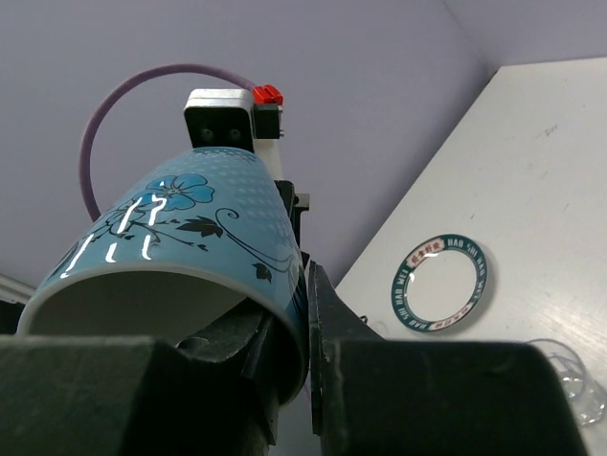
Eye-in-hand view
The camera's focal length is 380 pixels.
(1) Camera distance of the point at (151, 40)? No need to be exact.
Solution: Around 68 cm
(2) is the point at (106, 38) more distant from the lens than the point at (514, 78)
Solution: Nope
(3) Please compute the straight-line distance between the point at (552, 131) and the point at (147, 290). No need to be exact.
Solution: Around 79 cm
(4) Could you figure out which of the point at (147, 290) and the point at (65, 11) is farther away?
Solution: The point at (65, 11)
